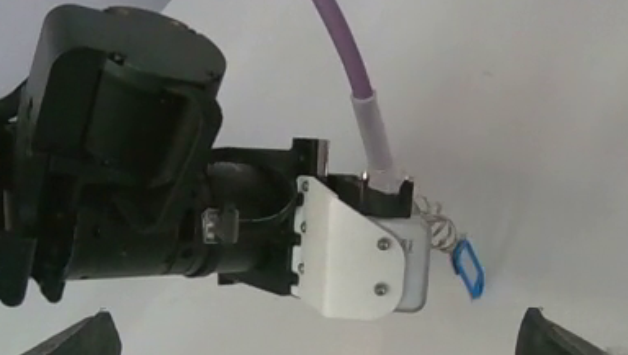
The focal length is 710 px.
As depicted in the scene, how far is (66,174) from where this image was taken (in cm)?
28.4

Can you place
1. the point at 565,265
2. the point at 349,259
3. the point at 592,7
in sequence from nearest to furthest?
the point at 349,259 < the point at 565,265 < the point at 592,7

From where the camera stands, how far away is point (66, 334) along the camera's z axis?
0.12 meters

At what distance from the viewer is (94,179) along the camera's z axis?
0.29 metres

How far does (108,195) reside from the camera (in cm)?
30.1

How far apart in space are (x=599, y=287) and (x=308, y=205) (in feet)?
0.74

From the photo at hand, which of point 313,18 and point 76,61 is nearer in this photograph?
point 76,61

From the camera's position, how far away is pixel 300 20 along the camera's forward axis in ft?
2.50

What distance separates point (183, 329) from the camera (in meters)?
0.56

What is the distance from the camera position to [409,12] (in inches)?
27.62

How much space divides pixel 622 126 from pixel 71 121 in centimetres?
40.7

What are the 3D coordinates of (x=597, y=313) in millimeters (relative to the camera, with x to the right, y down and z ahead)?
(180, 86, 439)

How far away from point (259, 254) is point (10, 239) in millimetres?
119

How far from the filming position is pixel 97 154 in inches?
11.01

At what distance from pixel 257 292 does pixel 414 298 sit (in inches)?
10.33

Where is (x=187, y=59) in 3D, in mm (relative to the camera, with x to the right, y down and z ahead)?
(-50, -45, 283)

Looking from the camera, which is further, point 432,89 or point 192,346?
point 432,89

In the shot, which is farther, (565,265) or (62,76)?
(565,265)

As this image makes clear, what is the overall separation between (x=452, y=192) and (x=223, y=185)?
0.819 feet

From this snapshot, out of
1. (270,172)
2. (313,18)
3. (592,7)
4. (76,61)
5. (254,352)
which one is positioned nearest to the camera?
(76,61)

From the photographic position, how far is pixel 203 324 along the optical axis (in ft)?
1.81

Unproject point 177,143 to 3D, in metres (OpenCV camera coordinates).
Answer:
(-0.055, -0.013, 0.288)

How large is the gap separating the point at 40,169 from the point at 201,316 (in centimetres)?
30.4
